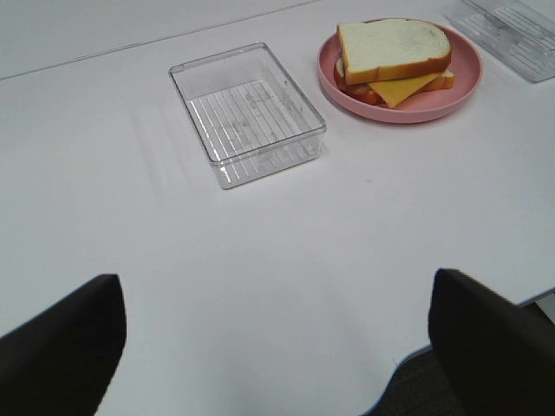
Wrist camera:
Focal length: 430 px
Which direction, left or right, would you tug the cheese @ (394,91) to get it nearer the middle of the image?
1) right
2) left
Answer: 2) left
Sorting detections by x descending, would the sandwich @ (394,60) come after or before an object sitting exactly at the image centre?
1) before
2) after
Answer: 1) before
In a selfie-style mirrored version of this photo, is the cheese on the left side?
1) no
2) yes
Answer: 2) yes
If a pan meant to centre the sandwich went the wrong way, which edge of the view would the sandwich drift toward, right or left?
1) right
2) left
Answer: 1) right
